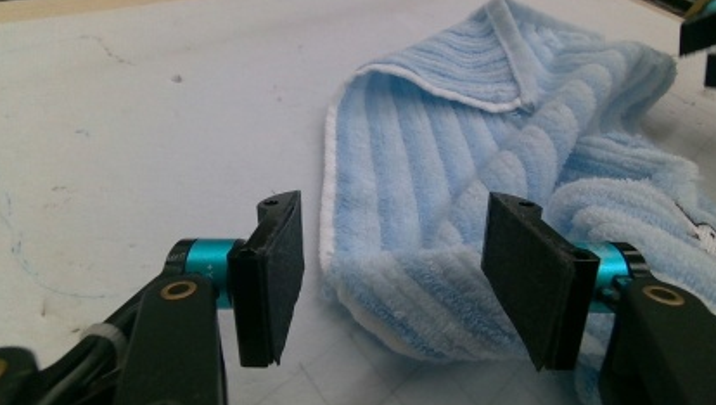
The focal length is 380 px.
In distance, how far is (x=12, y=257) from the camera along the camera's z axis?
13.0cm

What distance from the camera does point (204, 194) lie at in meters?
0.161

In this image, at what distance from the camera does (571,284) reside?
68mm

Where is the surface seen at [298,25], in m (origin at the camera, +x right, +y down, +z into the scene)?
(-0.044, -0.131, 0.274)

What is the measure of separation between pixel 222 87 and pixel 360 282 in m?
0.147

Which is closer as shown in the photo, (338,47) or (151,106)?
(151,106)

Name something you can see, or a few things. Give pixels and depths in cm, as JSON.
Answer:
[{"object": "towel", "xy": [441, 158], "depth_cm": 20.4}]

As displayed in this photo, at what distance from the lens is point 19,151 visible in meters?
0.160

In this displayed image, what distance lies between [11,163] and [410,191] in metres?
0.174

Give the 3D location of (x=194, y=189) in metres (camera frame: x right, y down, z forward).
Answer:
(-0.071, -0.006, 0.162)

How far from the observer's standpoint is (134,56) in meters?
0.217

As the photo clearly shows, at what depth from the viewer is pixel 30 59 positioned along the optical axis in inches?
7.84

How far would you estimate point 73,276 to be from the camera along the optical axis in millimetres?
129

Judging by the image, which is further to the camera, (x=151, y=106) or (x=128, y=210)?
(x=151, y=106)

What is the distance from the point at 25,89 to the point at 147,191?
9.7 centimetres

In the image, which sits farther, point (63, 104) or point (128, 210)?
point (63, 104)

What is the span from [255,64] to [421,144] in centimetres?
11.5

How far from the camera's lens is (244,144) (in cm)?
18.5
